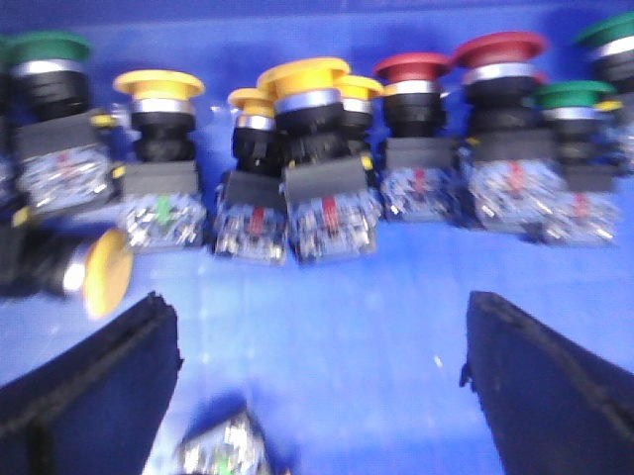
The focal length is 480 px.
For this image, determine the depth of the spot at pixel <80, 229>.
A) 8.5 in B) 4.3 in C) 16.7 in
A
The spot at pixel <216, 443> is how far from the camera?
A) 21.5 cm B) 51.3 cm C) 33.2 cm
A
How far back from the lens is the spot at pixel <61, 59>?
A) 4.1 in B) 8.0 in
B
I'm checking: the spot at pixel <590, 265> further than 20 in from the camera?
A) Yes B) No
B
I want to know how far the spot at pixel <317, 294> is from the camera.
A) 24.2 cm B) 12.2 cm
A
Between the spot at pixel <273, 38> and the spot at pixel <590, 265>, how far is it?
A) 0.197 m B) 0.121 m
A
